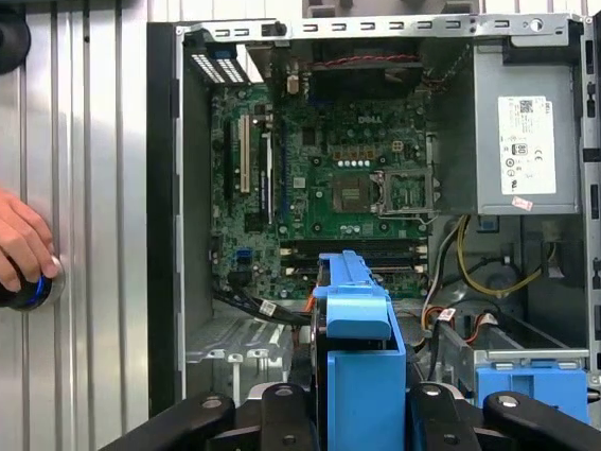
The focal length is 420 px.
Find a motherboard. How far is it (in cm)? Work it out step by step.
Pixel: (315, 179)
Edges: (212, 191), (434, 191)
Apparent size = 434 - 212 = 222 px
Physical size: about 24.5 cm
Distance = focal length * physical size / apparent size = 420 * 24.5 / 222 = 46.4 cm
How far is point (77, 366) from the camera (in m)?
0.495
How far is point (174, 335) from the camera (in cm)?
32.0
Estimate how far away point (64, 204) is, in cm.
50.2
